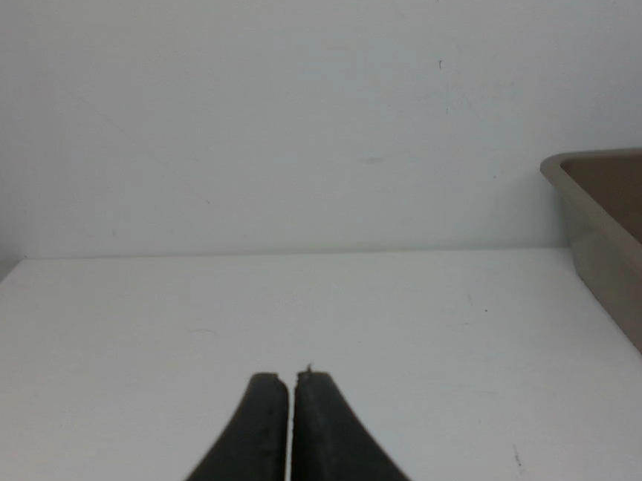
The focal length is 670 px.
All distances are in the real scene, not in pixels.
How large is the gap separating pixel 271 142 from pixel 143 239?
158 mm

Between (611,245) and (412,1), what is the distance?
0.23 m

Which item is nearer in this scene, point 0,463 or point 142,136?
point 0,463

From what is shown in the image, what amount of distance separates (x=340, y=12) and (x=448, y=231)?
214 millimetres

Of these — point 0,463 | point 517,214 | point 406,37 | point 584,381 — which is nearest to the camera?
point 0,463

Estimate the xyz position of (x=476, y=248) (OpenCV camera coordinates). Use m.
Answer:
(0.140, 0.007, 0.618)

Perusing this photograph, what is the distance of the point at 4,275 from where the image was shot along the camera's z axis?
25.32 inches

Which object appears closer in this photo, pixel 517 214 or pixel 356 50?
pixel 356 50

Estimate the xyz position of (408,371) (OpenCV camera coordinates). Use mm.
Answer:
(58, 88, 452)

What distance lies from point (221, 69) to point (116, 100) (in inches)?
3.78

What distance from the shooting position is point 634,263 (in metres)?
0.39

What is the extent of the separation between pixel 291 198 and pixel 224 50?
5.42 inches

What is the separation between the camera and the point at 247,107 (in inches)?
21.89

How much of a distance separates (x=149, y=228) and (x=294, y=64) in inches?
8.01

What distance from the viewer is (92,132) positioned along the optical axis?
0.57 m

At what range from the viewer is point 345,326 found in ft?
1.66

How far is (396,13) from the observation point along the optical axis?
0.51m

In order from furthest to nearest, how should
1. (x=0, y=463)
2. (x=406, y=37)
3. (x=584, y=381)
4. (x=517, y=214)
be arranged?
(x=517, y=214), (x=406, y=37), (x=584, y=381), (x=0, y=463)

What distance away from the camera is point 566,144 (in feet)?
1.84

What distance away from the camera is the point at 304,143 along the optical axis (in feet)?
1.86

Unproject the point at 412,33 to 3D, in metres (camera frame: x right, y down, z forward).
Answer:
(0.069, -0.158, 0.520)

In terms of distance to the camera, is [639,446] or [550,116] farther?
[550,116]

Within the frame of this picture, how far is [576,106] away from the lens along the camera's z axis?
54.5 cm
